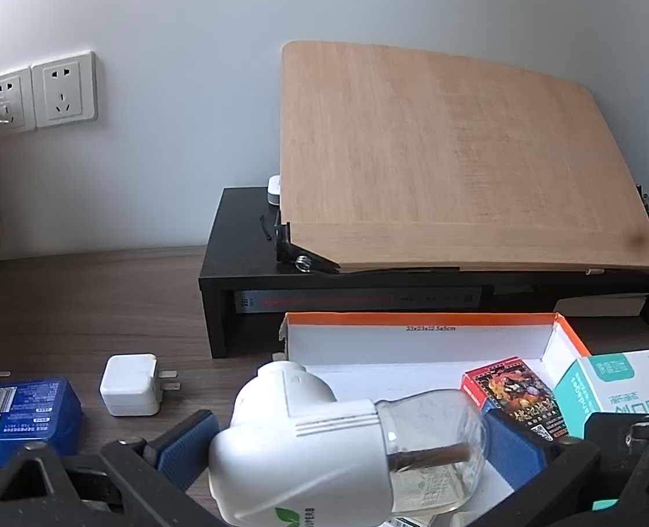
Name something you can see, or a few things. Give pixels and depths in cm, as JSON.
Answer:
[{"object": "blue case", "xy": [25, 422], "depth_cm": 22.1}, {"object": "white charger", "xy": [131, 393], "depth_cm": 26.5}, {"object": "black riser shelf", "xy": [237, 245], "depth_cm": 34.5}, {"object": "orange-rimmed open box", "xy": [567, 326], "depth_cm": 30.8}, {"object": "mosquito-repellent plug-in", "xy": [306, 454], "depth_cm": 11.5}]

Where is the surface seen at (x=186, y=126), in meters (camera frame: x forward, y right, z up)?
(0.453, -0.155, 0.156)

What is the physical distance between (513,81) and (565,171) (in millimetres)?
131

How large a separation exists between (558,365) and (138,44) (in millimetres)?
523

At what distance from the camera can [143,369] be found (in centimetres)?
28.1

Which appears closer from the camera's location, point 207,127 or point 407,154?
point 407,154

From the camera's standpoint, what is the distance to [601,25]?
42.1cm

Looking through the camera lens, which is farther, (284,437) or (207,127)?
(207,127)

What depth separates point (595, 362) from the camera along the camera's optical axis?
17.4cm

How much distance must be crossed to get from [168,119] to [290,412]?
0.42m

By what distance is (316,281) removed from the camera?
304 millimetres

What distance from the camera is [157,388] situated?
282mm

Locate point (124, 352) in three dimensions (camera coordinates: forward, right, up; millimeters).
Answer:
(336, -172, -72)

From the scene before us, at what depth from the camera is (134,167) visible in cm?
46.7

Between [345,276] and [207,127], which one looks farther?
[207,127]

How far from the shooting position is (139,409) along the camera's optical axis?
27.2cm

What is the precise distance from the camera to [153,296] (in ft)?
1.35

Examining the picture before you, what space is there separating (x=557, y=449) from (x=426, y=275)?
0.23 meters
